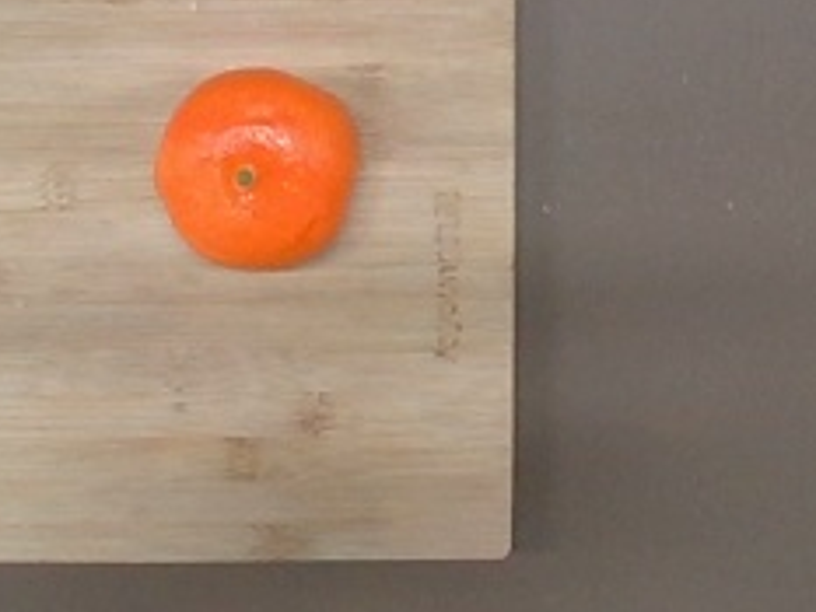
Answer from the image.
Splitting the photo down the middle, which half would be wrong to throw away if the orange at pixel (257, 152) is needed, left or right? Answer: left
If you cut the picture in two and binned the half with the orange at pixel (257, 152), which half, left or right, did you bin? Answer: left
